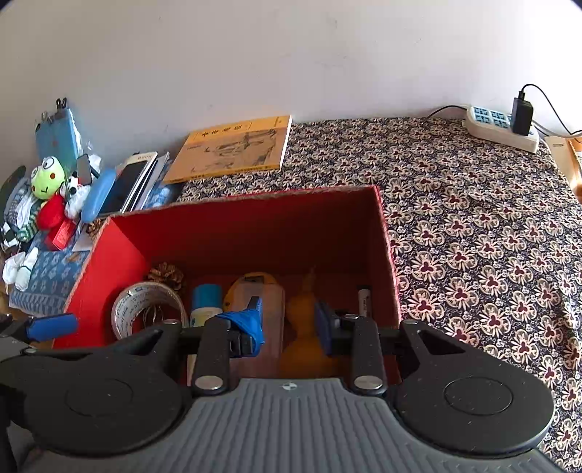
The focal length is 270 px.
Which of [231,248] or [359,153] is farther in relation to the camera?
[359,153]

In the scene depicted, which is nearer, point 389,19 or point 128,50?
point 389,19

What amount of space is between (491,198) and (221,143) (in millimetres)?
513

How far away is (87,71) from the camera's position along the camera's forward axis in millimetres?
448

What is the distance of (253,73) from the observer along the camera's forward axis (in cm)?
48.1

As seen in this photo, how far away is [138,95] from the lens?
0.518 meters

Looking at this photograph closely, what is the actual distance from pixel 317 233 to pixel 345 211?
3.9cm

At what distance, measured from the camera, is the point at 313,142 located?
1.615 ft

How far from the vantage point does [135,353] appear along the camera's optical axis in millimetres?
65

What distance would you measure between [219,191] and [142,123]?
0.360m

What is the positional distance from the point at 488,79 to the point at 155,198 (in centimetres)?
75.1

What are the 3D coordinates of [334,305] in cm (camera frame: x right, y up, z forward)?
(4.6, -7.3, 28.3)

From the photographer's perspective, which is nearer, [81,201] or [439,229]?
[439,229]

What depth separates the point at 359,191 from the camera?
0.704ft

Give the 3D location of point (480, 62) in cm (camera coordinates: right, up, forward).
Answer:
(38.6, 35.6, 36.4)

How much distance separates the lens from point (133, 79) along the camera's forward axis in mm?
484

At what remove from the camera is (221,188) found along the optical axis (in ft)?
1.497

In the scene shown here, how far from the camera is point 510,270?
0.833 feet

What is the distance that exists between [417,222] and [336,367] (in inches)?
8.75

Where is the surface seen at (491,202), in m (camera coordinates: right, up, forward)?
(0.292, 0.051, 0.315)

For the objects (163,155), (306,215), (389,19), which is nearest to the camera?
(306,215)

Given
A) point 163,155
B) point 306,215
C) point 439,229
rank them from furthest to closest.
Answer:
point 163,155 > point 439,229 > point 306,215

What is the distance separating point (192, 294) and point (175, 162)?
360mm
